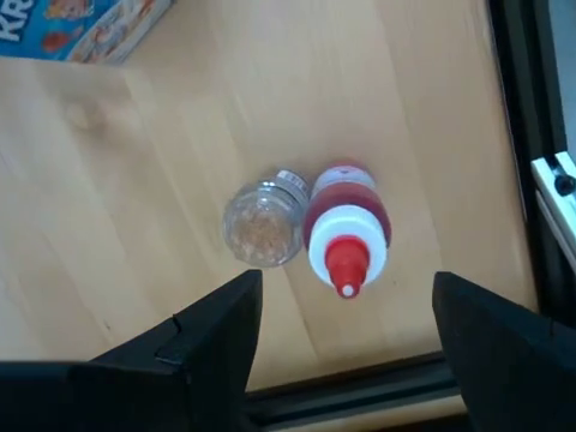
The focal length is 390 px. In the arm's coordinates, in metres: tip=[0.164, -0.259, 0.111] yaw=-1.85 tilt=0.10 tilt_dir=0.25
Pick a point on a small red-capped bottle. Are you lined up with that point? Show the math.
Small red-capped bottle: at (346, 227)
Where the gripper would land: (345, 278)
Offset right in the image ≈ 0.000 m
Offset up in the image ≈ 0.010 m
Image right, in the arm's axes = (cos(yaw), sin(yaw)) = (cos(-1.85), sin(-1.85)) = (-0.276, -0.961)
Image up, in the arm's axes = (-sin(yaw), cos(yaw)) = (0.961, -0.276)
Move = offset right × image right + offset up × image up = 0.000 × (-0.276, -0.961) + 0.010 × (0.961, -0.276) = (0.010, -0.003) m
Goal = tip + move = (0.164, -0.259) + (0.010, -0.003) = (0.174, -0.262) m
Length of the move = √(0.010² + (-0.003)²) = 0.010 m
Lined up (within 0.02 m)? 0.010 < 0.02, so yes
